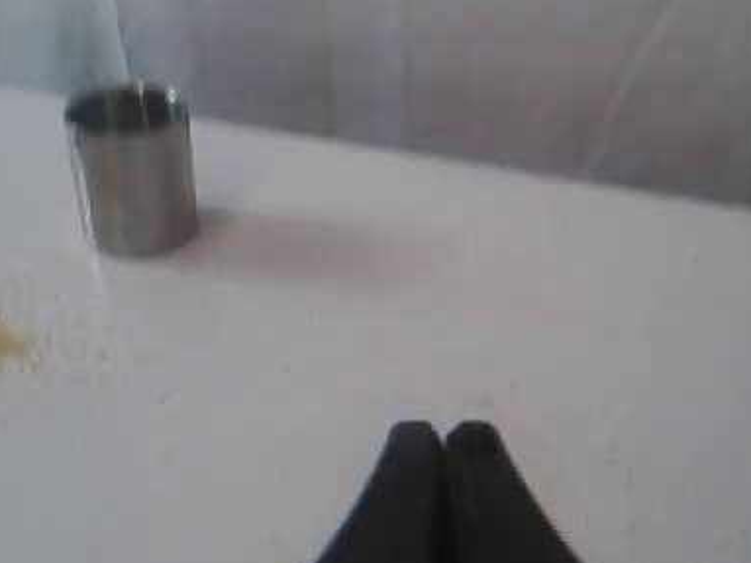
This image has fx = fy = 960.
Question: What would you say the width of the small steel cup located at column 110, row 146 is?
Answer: roughly 6.7 cm

